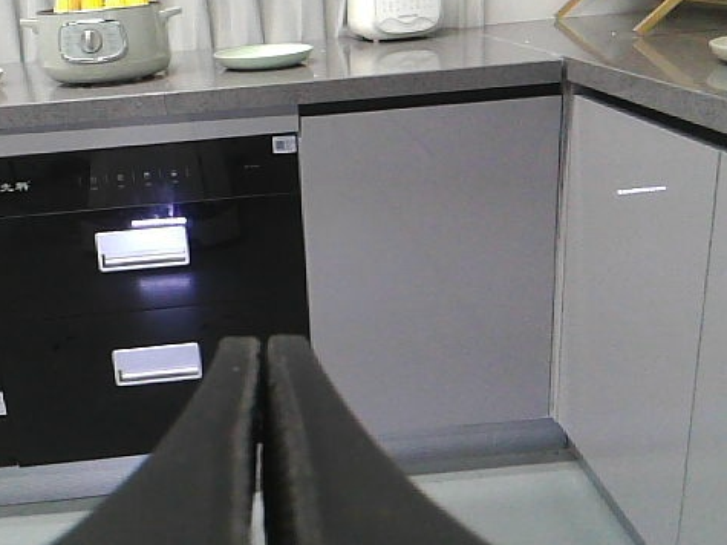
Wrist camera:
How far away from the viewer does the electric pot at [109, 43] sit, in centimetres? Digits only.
136.1
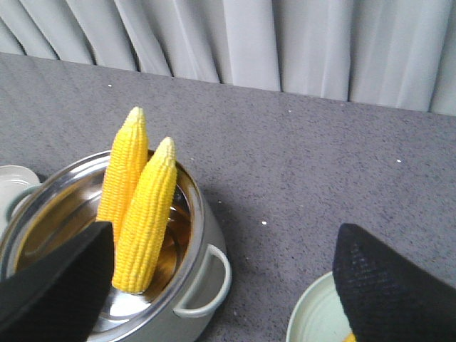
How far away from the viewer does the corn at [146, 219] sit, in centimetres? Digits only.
39.6
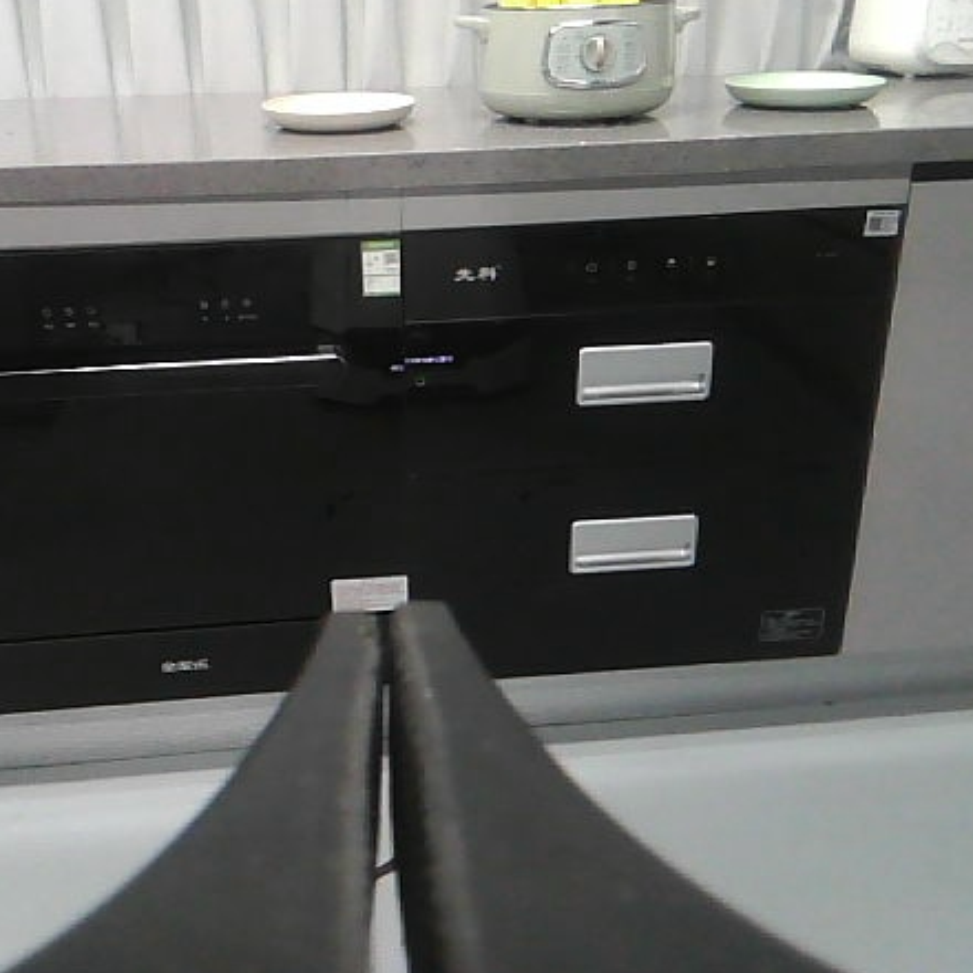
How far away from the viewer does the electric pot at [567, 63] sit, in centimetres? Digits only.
127.8
